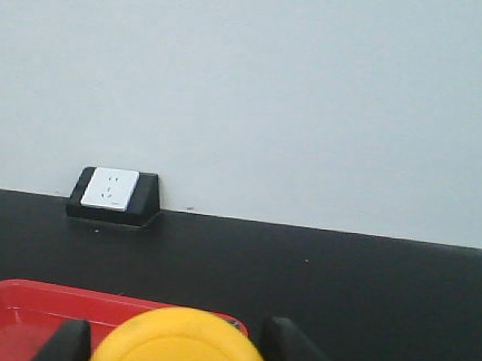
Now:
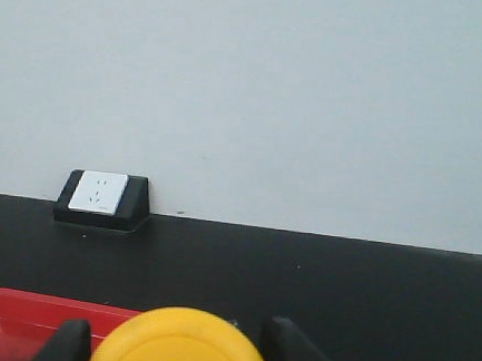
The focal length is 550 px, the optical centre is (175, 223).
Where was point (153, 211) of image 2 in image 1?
[163, 206]
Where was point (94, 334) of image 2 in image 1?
[109, 323]
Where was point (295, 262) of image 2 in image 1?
[302, 256]
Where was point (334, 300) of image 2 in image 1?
[341, 292]
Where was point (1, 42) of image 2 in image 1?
[16, 43]
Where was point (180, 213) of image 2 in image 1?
[190, 209]
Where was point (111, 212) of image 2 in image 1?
[123, 207]
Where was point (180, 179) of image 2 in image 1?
[190, 176]
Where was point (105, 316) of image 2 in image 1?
[120, 306]
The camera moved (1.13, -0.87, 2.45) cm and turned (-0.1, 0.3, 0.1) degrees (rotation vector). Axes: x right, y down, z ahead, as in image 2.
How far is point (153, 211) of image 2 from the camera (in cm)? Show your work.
Same point in image 1: (163, 206)
Lens distortion: small
Corrected for the turn = (163, 206) rotated by (0.1, -0.3, -0.1) degrees = (160, 205)
Shift in x = 160 − 153 = 7 px, too small to triangulate
Estimated depth ≈ 100.2 cm
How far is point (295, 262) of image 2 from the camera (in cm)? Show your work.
Same point in image 1: (302, 256)
Lens distortion: small
Corrected for the turn = (302, 256) rotated by (0.1, -0.3, -0.1) degrees = (299, 255)
Shift in y = 255 − 262 = -7 px, too small to triangulate
Estimated depth ≈ 81.9 cm
